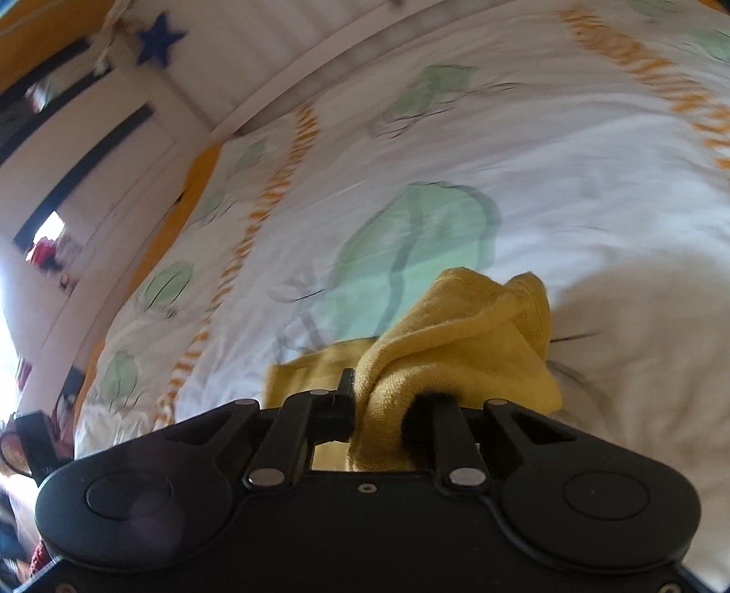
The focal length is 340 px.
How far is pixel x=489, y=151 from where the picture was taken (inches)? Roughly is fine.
about 15 inches
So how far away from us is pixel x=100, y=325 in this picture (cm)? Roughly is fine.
about 75 centimetres
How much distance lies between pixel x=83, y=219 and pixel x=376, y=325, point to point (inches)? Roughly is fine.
about 40 inches
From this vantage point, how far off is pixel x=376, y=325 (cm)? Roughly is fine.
about 34 centimetres
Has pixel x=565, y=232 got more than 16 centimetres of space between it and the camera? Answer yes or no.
yes
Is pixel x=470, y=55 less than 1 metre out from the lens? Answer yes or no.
yes
